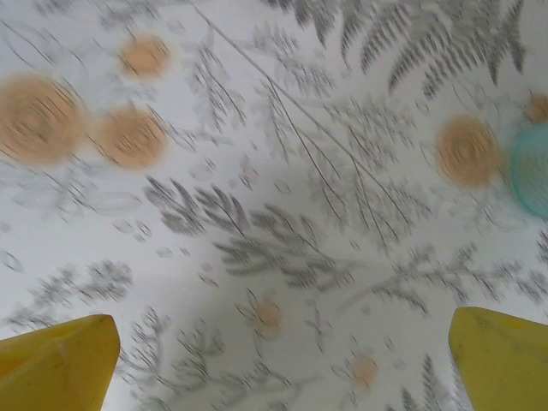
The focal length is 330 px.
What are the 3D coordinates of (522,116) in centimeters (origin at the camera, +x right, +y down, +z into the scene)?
(14.4, -5.2, 19.3)

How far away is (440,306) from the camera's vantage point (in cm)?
17.9

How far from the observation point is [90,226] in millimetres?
149

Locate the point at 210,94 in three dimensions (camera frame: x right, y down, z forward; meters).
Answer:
(-0.032, -0.054, 0.160)

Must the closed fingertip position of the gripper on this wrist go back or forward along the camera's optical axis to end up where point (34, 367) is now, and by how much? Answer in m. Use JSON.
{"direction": "back", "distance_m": 0.029}

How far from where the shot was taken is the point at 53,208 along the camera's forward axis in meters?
0.146

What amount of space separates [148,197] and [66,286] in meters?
0.052

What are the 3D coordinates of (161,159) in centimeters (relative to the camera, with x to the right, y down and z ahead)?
(-5.4, -2.2, 15.5)

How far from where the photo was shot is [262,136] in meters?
0.164

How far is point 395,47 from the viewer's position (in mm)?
179

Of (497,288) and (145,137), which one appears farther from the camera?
(497,288)

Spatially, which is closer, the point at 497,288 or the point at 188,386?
the point at 188,386

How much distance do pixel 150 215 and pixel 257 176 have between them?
53 millimetres

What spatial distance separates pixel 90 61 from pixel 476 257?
0.220 meters

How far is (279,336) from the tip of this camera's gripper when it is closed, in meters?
0.074

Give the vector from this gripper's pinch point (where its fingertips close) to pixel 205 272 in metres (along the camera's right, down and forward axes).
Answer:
(-0.035, -0.003, 0.063)

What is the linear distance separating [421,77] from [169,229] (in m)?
0.155

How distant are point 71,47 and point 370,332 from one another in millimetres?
198

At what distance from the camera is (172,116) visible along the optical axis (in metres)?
0.157

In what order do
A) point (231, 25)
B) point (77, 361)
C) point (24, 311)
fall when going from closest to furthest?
point (77, 361) < point (24, 311) < point (231, 25)

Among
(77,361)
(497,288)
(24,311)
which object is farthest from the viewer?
(497,288)

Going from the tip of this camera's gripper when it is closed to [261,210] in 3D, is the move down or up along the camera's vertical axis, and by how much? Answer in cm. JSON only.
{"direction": "up", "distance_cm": 3.2}

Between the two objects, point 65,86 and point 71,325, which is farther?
point 65,86

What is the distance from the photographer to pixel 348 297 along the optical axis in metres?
0.169

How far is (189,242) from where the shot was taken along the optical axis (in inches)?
6.15

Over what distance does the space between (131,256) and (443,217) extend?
0.526 ft

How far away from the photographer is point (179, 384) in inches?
6.01
